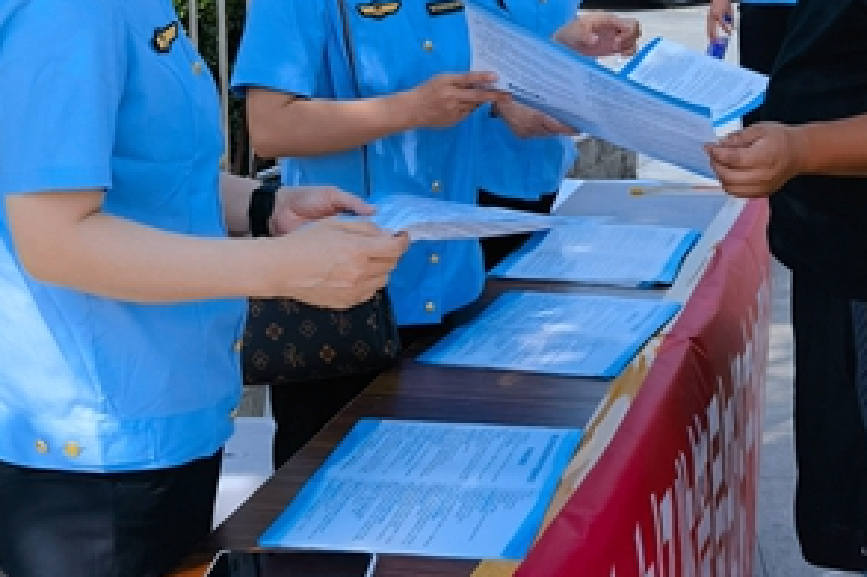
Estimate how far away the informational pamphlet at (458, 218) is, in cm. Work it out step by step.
Endpoints: (373, 208), (548, 229)
Real size ≈ 19.1 cm
Size in pixels = sqrt((548 - 373)^2 + (229 - 208)^2) = 176 px
Focal length ≈ 1840 px
Depth = focal length * real size / size in pixels = 1840 * 19.1 / 176 = 199.7 cm
